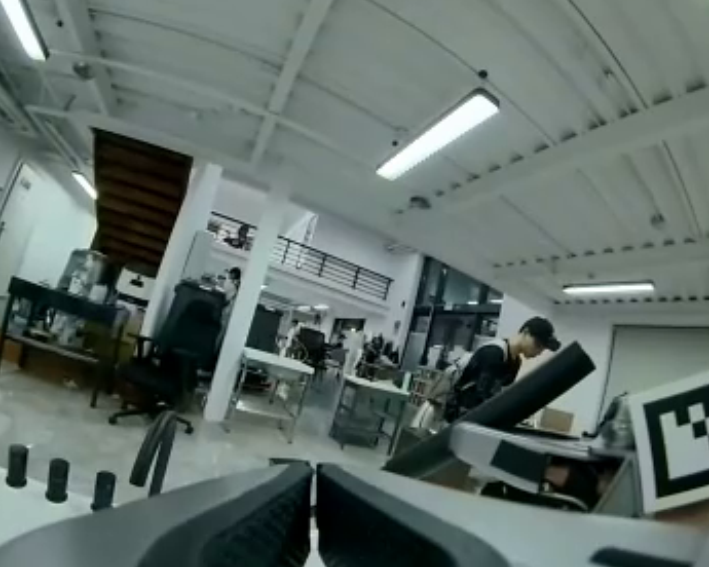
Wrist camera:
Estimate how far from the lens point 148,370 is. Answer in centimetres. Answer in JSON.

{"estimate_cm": 218.2}

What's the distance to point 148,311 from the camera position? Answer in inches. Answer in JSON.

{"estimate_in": 109.5}

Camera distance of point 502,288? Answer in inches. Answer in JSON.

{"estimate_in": 193.3}

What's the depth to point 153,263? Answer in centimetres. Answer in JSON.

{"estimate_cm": 424.0}

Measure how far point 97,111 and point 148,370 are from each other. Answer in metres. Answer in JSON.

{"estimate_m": 2.817}

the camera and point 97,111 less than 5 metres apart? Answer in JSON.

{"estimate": true}

